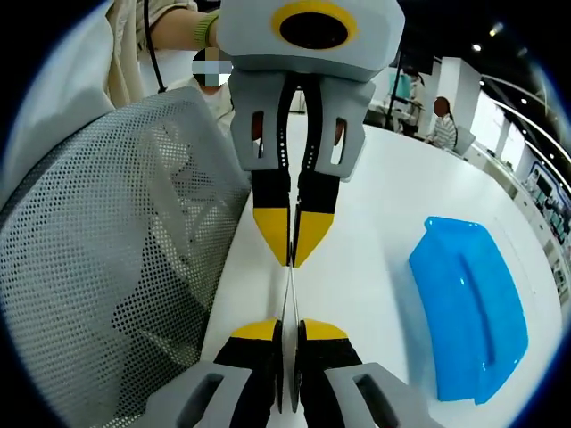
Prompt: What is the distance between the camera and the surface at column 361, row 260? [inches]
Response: ~6.5 inches.

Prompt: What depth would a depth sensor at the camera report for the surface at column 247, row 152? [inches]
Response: ~4.0 inches.

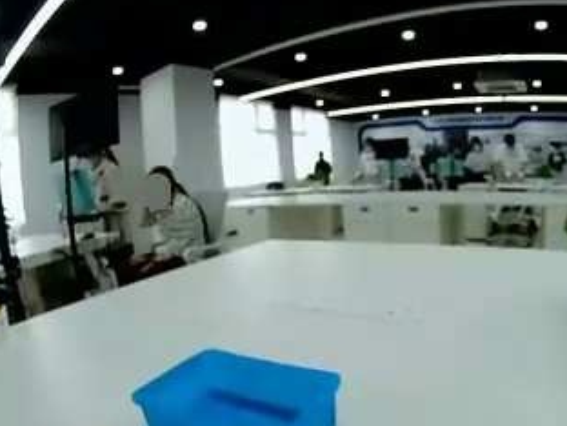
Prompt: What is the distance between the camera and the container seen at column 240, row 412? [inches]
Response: ~14.0 inches.

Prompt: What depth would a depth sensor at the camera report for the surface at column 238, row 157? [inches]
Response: ~212.2 inches.

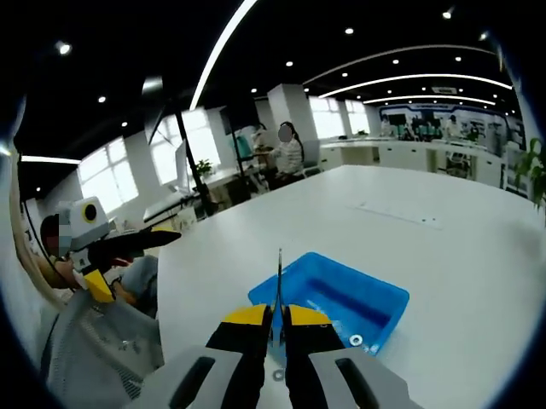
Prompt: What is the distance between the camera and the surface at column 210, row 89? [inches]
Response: ~116.4 inches.

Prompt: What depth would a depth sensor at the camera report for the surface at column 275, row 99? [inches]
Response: ~138.3 inches.

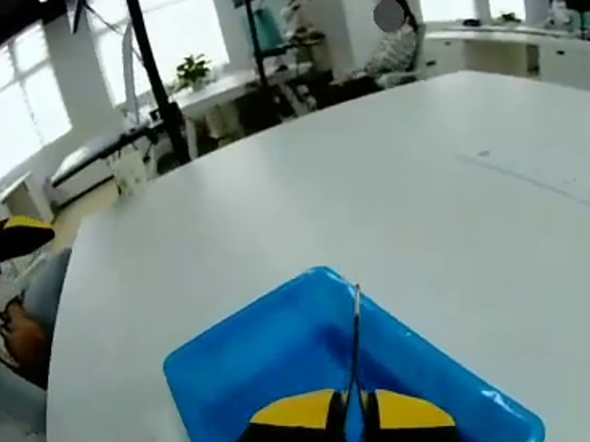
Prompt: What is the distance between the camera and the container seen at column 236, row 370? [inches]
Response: ~8.0 inches.

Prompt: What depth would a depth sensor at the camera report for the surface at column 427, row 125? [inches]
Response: ~21.5 inches.

